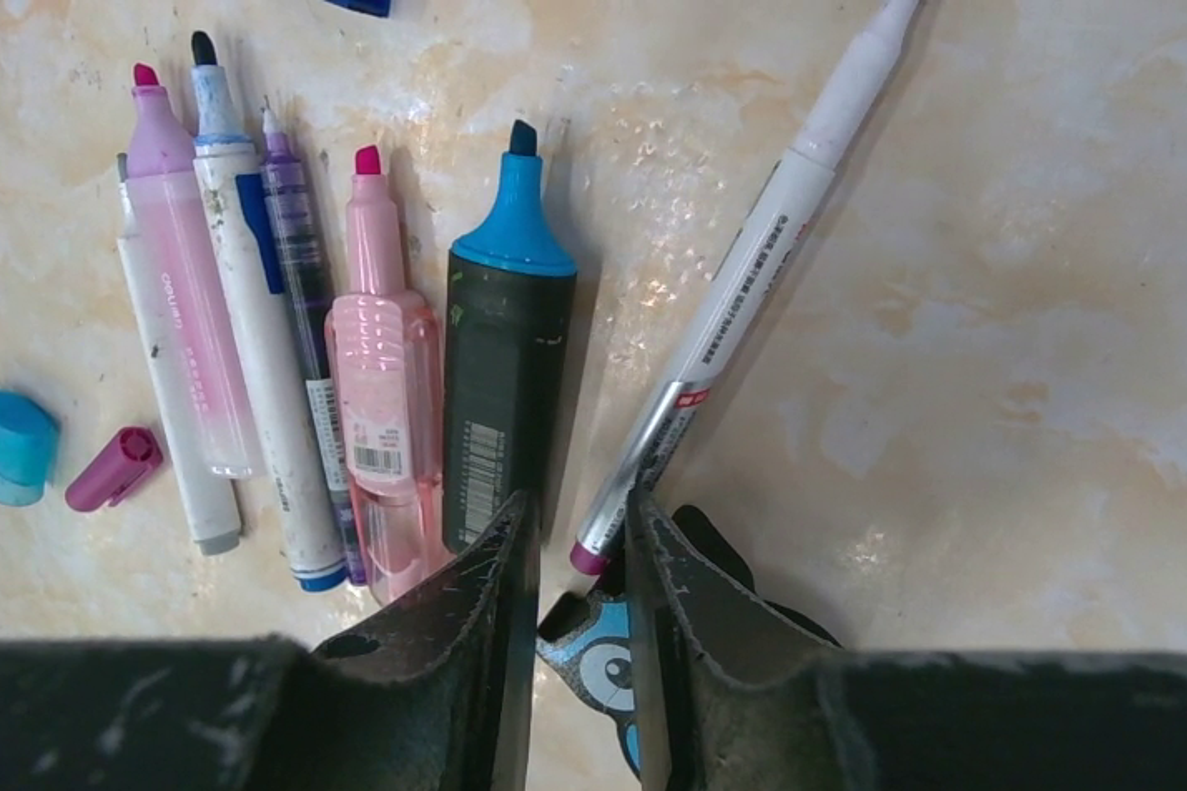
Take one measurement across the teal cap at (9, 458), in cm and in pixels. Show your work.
Actual size ≈ 3.7 cm
Edges: (3, 505), (19, 395)
Apparent size = √((19 − 3)² + (505 − 395)²) = 111 px
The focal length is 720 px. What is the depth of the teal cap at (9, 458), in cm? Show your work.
Distance from the camera = focal length × actual size ÷ apparent size = 720 × 3.7 ÷ 111 = 24.0 cm
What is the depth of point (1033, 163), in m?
0.119
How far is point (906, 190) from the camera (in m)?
0.127
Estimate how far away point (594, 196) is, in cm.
14.7
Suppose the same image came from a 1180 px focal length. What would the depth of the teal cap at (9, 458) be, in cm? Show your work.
Distance from the camera = focal length × actual size ÷ apparent size = 1180 × 3.7 ÷ 111 = 39.3 cm
